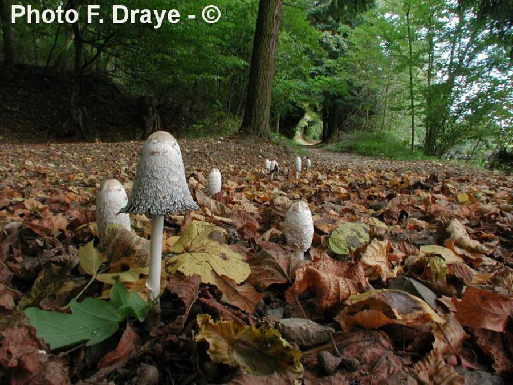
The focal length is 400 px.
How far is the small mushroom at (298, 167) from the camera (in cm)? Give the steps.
Endpoints: (297, 155), (297, 178)
Physical span ≈ 9.3 cm
Span in pixels = 178 − 155 = 23 px
Depth = focal length × physical span ÷ span in pixels = 400 × 9.3 ÷ 23 = 161.7 cm
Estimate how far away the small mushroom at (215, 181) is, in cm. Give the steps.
Endpoints: (213, 167), (213, 196)
Physical span ≈ 6.4 cm
Span in pixels = 196 − 167 = 29 px
Depth = focal length × physical span ÷ span in pixels = 400 × 6.4 ÷ 29 = 88.3 cm
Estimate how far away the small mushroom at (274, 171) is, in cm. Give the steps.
Endpoints: (271, 160), (273, 178)
Physical span ≈ 7.5 cm
Span in pixels = √((273 − 271)² + (178 − 160)²) = 18 px
Depth = focal length × physical span ÷ span in pixels = 400 × 7.5 ÷ 18 = 166.7 cm
